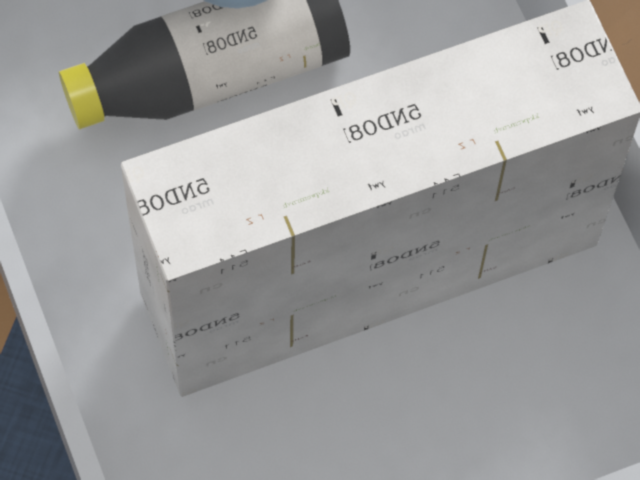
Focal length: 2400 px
<question>Give the depth of the box at [379, 196] relative to the camera. Tell me briefly.</question>
<answer>It's roughly 0.999 m from the lens.</answer>
<question>Quick one: depth of the spot at [212, 218]? Tell me briefly.</question>
<answer>Close to 0.994 m.</answer>
<question>Looking at this photo, what's the depth of the spot at [114, 350]? Tell me briefly.</question>
<answer>Estimated at 1.137 m.</answer>
<question>What distance separates the bottle at [204, 58] from the camera? Tell me briefly.</question>
<answer>I'd say 1.152 m.</answer>
<question>Is the gap between the camera and the spot at [43, 283] smaller than 0.51 m?</question>
<answer>no</answer>
<question>Compute the depth of the spot at [582, 414] in camera coordinates. Tell me briefly.</question>
<answer>1.122 m or so.</answer>
<question>At what distance from the camera does the spot at [225, 363] appear? Tell me briefly.</question>
<answer>Its depth is about 1.107 m.</answer>
<question>How far is the spot at [291, 428] from where the picture was taken? Tell me briefly.</question>
<answer>Somewhere near 1.120 m.</answer>
